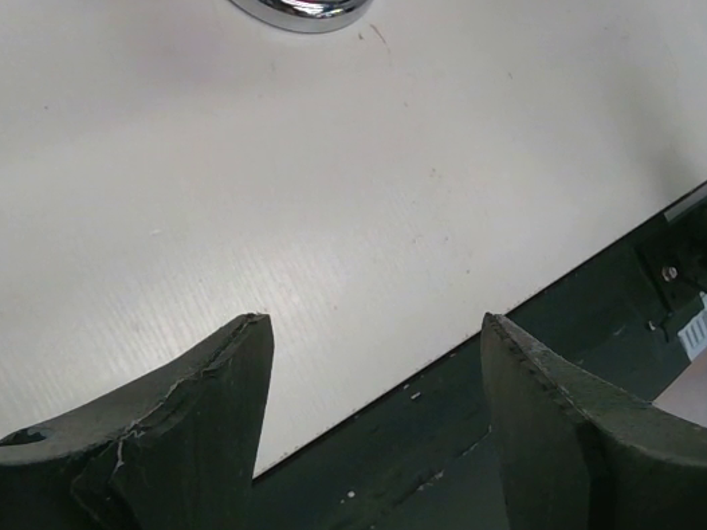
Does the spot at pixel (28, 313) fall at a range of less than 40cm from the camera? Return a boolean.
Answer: True
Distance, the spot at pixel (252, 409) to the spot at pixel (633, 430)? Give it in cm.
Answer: roughly 8cm
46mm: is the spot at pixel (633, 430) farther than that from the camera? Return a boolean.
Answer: True
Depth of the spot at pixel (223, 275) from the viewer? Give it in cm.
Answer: It's about 35cm away.
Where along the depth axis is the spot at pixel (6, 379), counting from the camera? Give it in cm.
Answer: Close to 30cm.
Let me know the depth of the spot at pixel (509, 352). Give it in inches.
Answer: 5in.
